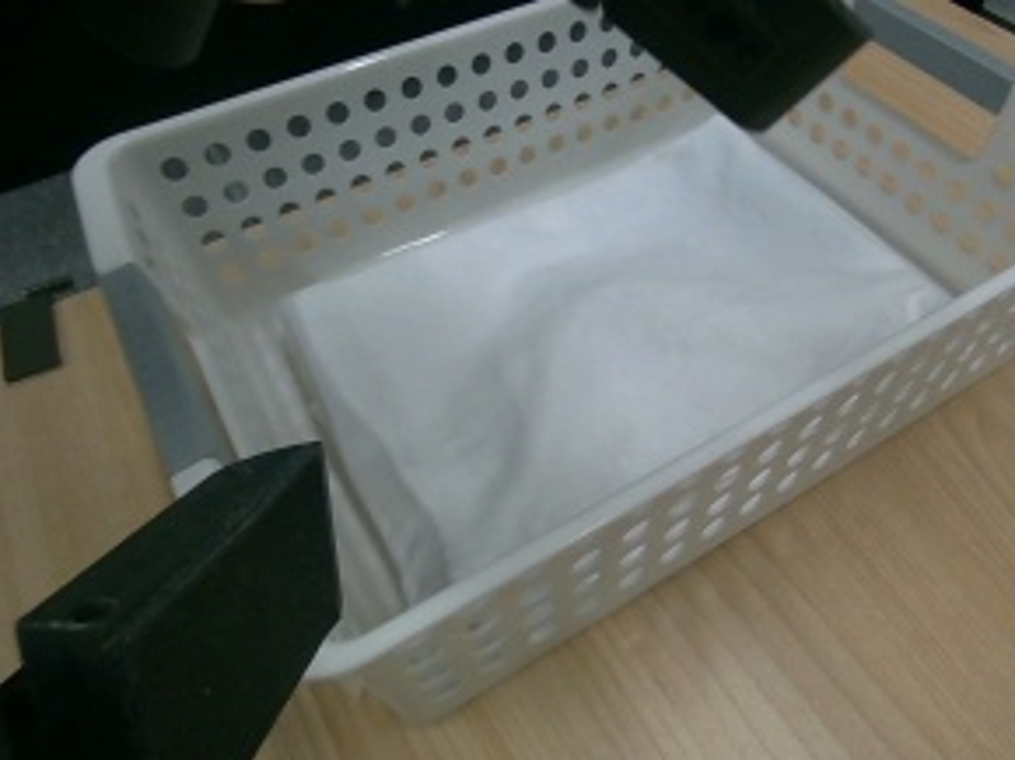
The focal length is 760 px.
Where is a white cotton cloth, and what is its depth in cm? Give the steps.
Location: (537, 355)
Edges: (337, 460), (818, 193)
Size in pixels = √((818 − 337)² + (460 − 193)²) = 550 px
Physical size ≈ 22.8 cm
Distance = focal length × physical size / size in pixels = 760 × 22.8 / 550 = 31.5 cm
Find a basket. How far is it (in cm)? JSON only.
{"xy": [267, 190], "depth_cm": 28.4}
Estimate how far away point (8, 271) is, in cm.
124.1
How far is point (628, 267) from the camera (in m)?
0.317
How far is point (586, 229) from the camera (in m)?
0.334
